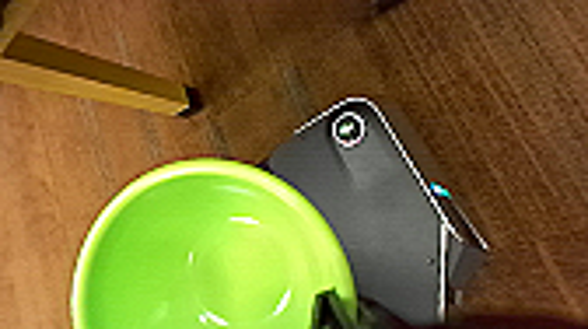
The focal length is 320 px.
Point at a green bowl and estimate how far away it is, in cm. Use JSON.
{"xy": [211, 253], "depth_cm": 16.4}
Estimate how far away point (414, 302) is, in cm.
44.0
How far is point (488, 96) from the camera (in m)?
0.672
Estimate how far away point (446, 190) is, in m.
0.511
